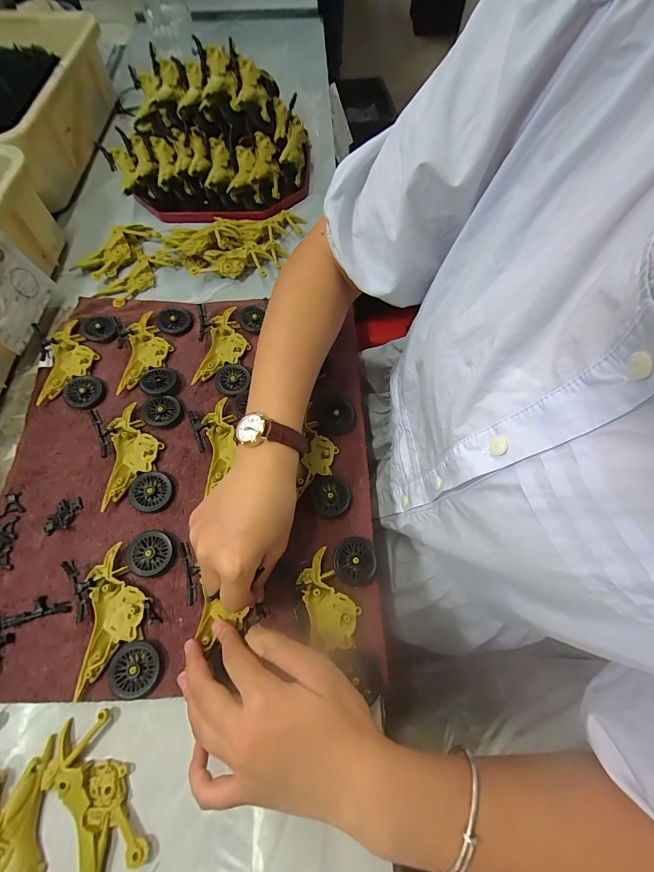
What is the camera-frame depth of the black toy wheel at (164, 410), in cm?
35.2
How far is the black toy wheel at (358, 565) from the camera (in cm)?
29.3
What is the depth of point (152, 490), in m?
0.316
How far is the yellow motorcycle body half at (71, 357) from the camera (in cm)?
37.9
